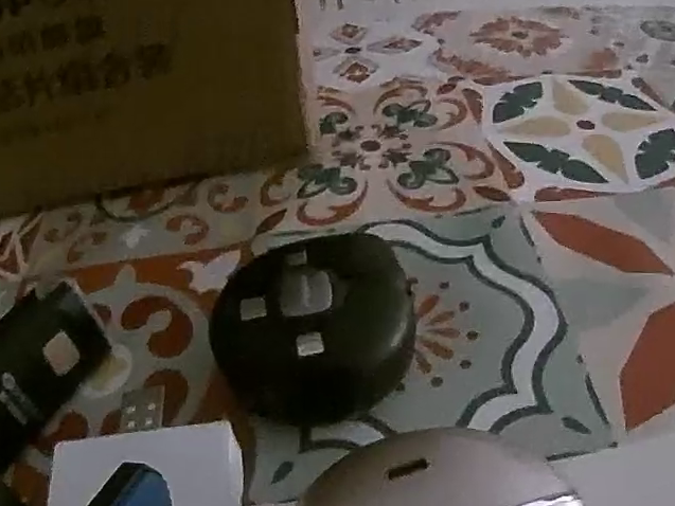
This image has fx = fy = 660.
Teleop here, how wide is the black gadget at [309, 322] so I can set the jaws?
roughly 5.1 cm
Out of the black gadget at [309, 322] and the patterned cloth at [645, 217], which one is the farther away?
Farther: the patterned cloth
